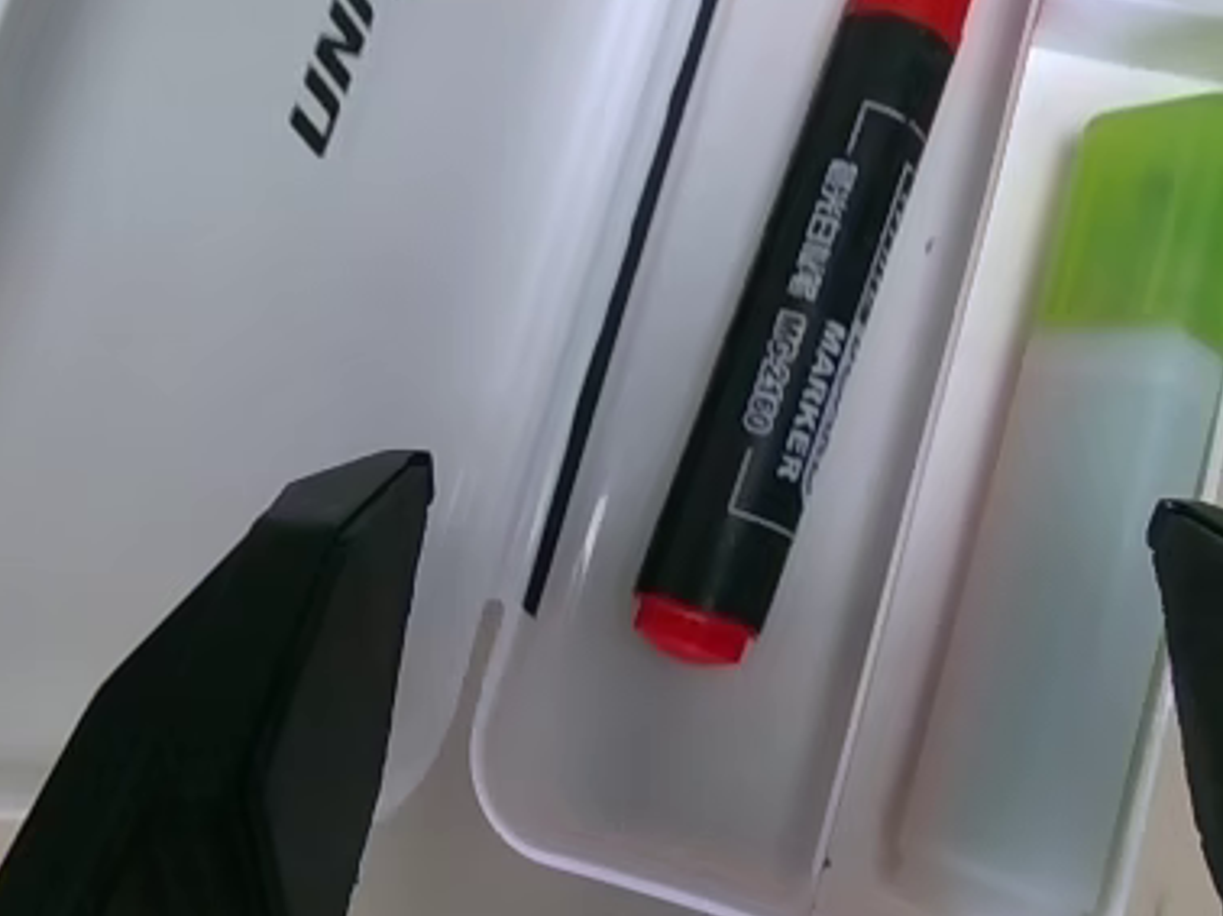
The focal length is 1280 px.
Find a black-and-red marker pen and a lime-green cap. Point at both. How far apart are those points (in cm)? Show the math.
Black-and-red marker pen: at (784, 364), depth ~ 17.0 cm
Lime-green cap: at (1172, 176), depth ~ 16.9 cm
Difference across the image ~ 5.7 cm
Depth difference = 17.0 - 16.9 = 0.1 cm
Total distance = sqrt(difference across the image**2 + depth difference**2) = sqrt(5.7**2 + 0.1**2) = 5.7 cm
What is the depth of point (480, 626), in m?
0.177
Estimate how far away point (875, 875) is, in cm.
16.6
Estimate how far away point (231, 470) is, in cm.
13.8
